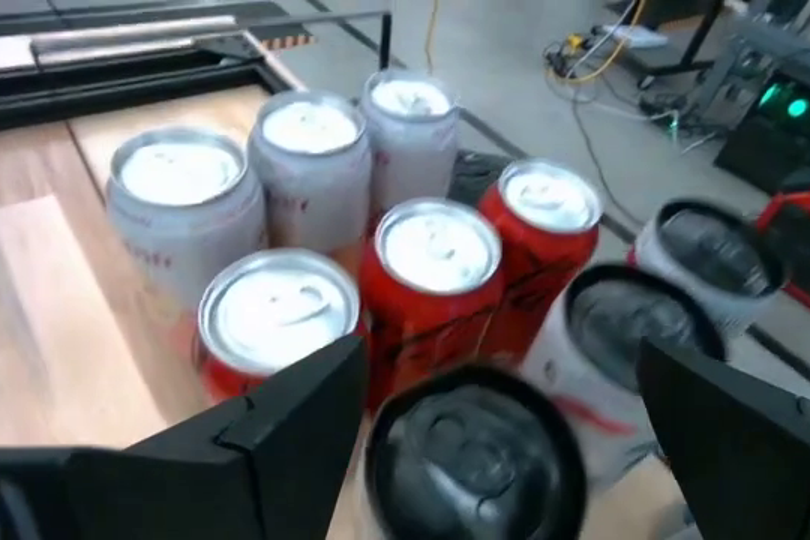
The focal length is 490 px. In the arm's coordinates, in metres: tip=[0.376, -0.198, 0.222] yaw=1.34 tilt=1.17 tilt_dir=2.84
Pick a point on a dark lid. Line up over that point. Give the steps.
Dark lid: pixel (473, 458)
Spot straight below the gripper: (485, 411)
Offset right in the image ≈ -0.004 m
Offset up in the image ≈ -0.012 m
Image right, in the arm's axes = (cos(yaw), sin(yaw)) = (cos(1.34), sin(1.34)) = (0.229, 0.973)
Image up, in the arm's axes = (-sin(yaw), cos(yaw)) = (-0.973, 0.229)
Move = offset right · image right + offset up · image up = -0.004 · (0.229, 0.973) + (-0.012) · (-0.973, 0.229) = (0.011, -0.007) m
Goal = tip + move = (0.376, -0.198) + (0.011, -0.007) = (0.387, -0.205) m
Length of the move = √(0.011² + (-0.007)²) = 0.013 m
Already lined up (within 0.02 m)? 0.013 < 0.02, so yes
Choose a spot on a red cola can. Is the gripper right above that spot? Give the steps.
Red cola can: pixel (279, 308)
Spot straight below the gripper: (485, 411)
Offset right in the image ≈ -0.067 m
Offset up in the image ≈ 0.049 m
Image right, in the arm's axes = (cos(yaw), sin(yaw)) = (cos(1.34), sin(1.34)) = (0.229, 0.973)
Image up, in the arm's axes = (-sin(yaw), cos(yaw)) = (-0.973, 0.229)
Move = offset right · image right + offset up · image up = -0.067 · (0.229, 0.973) + 0.049 · (-0.973, 0.229) = (-0.063, -0.054) m
Goal = tip + move = (0.376, -0.198) + (-0.063, -0.054) = (0.313, -0.252) m
Length of the move = √((-0.063)² + (-0.054)²) = 0.083 m
Lined up (within 0.02 m)? 0.083 ≥ 0.02, so no
